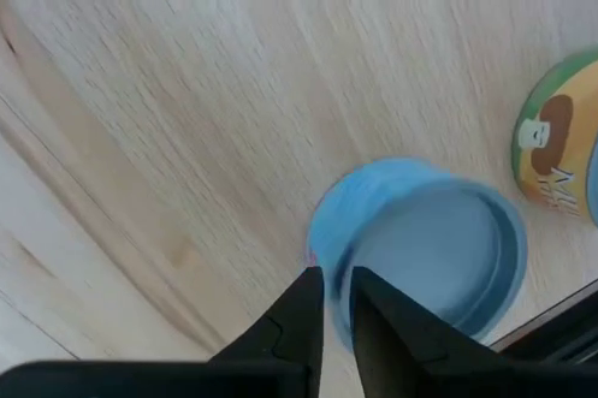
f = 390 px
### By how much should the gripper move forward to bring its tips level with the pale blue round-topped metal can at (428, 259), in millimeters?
21 millimeters more.

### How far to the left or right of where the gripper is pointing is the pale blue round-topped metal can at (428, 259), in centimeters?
Maybe 3.2 centimeters right.

